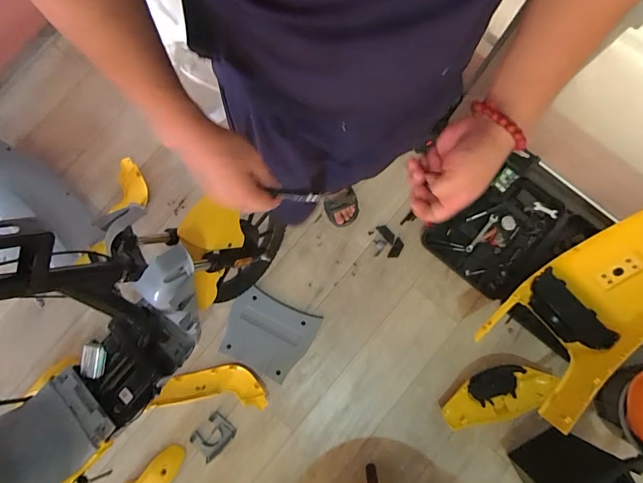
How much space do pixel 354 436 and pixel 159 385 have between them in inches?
24.73

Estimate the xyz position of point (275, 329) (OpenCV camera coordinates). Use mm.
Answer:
(-154, 294, 1262)

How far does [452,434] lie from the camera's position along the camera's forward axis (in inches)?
47.75

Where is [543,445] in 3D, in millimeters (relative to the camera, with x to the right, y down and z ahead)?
(661, 607, 1119)

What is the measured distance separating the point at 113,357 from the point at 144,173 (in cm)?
65.7

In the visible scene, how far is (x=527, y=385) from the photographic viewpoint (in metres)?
1.217

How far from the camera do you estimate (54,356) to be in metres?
1.241

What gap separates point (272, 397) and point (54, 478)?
0.586 m

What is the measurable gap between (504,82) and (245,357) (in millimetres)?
1100

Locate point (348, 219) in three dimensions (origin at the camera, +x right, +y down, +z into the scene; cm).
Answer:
(9.4, -7.7, 131.0)

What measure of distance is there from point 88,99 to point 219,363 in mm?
1141

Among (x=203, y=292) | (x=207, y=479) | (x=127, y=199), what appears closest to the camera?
(x=203, y=292)

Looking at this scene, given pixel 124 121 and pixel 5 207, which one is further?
pixel 124 121

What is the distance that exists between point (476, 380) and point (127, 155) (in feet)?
4.755

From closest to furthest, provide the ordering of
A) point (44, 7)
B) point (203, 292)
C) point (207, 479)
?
point (44, 7) → point (203, 292) → point (207, 479)

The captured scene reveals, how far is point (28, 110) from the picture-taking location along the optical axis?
4.686 feet

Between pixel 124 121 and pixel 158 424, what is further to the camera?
pixel 124 121

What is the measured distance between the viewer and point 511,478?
1195 millimetres

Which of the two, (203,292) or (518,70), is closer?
(518,70)

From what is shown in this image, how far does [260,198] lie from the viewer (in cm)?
43.6

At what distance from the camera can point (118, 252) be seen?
2.652 feet

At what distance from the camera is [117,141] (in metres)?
1.426

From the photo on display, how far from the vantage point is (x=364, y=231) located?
1.315 meters
